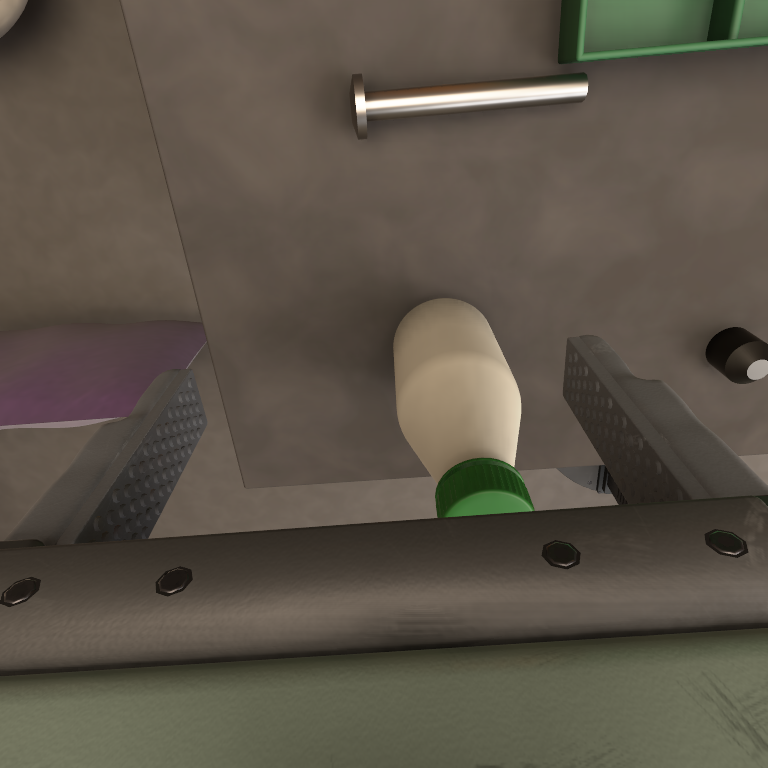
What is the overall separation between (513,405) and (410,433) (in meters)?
0.044

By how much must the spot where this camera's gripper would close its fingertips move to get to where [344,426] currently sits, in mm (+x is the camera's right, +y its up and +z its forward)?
(-24, -27, 171)

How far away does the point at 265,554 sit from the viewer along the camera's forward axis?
7.3 cm

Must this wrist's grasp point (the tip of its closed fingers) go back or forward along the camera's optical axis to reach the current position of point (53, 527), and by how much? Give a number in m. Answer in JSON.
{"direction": "back", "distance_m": 0.063}

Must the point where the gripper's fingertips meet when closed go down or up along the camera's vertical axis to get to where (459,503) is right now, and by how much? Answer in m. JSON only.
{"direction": "down", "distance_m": 0.039}

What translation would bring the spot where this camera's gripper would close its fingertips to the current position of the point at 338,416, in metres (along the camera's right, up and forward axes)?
(-0.027, -0.021, 0.168)

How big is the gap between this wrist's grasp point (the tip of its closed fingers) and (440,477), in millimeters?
53

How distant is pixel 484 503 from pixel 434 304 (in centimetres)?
13.9

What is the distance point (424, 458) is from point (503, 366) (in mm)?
56

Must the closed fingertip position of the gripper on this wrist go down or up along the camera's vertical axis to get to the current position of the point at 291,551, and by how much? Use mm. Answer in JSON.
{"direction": "down", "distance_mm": 24}

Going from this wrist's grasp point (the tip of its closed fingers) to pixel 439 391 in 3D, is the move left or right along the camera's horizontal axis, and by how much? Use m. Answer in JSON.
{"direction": "right", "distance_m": 0.023}

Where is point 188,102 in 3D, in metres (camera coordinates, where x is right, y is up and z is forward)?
(-0.091, 0.131, 0.250)

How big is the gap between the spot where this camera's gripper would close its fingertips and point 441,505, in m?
0.049

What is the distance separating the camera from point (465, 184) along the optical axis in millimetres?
268

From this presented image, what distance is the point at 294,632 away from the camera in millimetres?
62

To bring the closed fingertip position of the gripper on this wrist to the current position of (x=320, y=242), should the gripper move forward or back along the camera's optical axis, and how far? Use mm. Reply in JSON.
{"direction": "forward", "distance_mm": 117}

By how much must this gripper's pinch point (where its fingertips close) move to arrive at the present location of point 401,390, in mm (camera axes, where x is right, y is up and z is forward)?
(9, -4, 74)

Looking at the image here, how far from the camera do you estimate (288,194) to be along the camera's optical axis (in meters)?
0.269

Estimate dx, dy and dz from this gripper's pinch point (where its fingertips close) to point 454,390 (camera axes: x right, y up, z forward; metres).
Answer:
(0.029, -0.003, 0.050)

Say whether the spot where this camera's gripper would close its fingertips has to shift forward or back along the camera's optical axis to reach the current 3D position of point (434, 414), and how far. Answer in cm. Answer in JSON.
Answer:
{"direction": "forward", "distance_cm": 4.8}
